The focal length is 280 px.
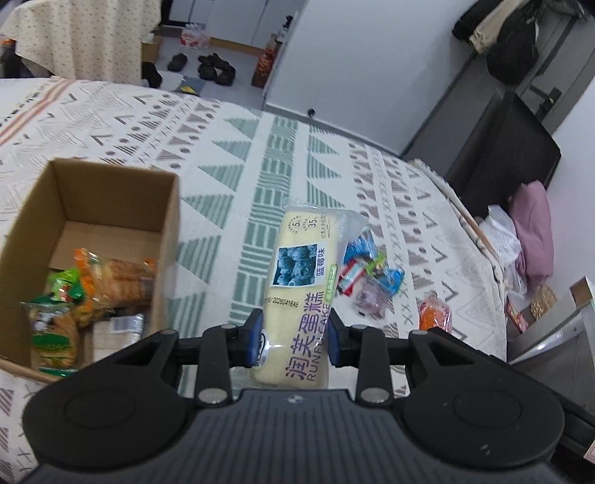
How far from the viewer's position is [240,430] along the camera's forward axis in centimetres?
4.8

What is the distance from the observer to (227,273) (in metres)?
0.31

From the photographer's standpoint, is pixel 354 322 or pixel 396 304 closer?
pixel 354 322

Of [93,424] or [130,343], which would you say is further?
[130,343]

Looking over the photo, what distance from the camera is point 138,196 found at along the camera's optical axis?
247 millimetres

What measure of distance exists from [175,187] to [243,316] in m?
0.15

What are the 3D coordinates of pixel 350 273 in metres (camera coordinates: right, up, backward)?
(0.075, -0.033, -0.360)

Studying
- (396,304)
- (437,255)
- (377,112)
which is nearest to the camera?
(396,304)

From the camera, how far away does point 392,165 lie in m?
0.61

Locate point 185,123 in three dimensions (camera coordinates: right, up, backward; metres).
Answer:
(-0.207, 0.237, -0.460)

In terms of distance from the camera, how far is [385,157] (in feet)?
2.04

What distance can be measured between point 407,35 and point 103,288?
5.172 feet

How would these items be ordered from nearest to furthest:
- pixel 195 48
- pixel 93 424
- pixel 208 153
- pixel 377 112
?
pixel 93 424 < pixel 208 153 < pixel 377 112 < pixel 195 48

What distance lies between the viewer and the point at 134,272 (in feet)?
0.70

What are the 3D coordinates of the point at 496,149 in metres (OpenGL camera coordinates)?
(0.529, 0.258, -0.548)

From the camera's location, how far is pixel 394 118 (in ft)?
4.70

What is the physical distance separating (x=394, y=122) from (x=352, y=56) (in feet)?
1.59

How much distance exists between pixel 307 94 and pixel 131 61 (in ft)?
3.23

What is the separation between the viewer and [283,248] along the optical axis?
0.501ft

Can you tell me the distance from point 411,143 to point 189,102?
4.795ft

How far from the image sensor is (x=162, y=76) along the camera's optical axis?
4.485 feet

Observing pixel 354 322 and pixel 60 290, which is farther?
pixel 354 322

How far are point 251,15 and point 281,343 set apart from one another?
8.811ft
